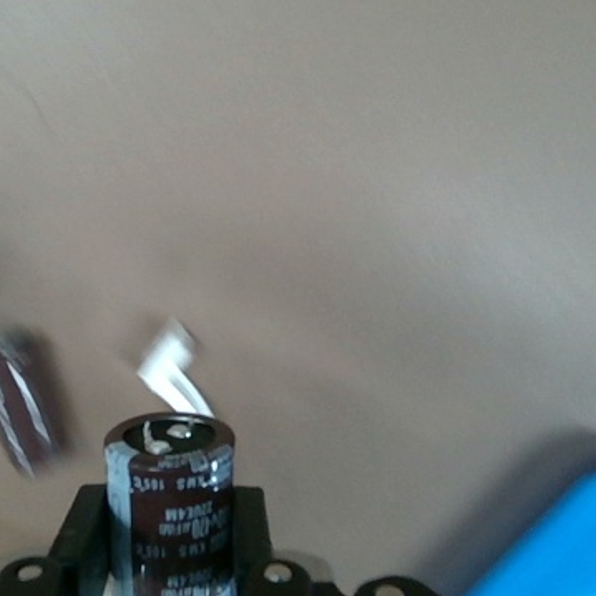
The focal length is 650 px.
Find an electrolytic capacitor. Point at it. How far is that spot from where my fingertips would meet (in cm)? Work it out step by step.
Where the fingertips would meet: pixel (169, 545), depth ≈ 16.4 cm
Electrolytic capacitor: pixel (168, 525), depth ≈ 13.8 cm
Ahead = object depth - fingertip depth = 13.8 - 16.4 = -2.6 cm
Right of the fingertips ≈ 0.2 cm
Down from the fingertips ≈ -1.4 cm
Distance = √(ahead² + right² + down²) = √((-2.6)² + 0.2² + (-1.4)²) = 3.0 cm
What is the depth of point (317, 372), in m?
0.322
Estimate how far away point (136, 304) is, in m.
0.309
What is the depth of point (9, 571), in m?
0.118
